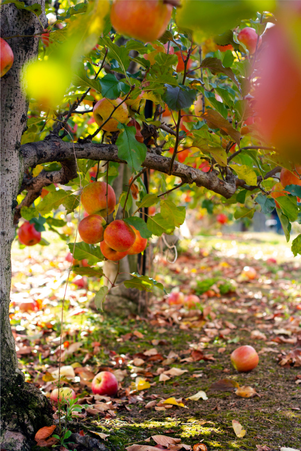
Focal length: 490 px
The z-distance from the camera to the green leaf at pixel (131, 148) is 98.6 cm.
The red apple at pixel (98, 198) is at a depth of 117.3 cm.
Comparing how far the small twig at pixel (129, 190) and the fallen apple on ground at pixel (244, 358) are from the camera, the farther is the fallen apple on ground.
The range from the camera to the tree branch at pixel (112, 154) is 112.1 cm.
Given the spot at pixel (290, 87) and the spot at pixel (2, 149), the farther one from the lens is the spot at pixel (2, 149).
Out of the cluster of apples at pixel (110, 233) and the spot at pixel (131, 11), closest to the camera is the spot at pixel (131, 11).
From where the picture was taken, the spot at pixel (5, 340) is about 99.6 cm away.
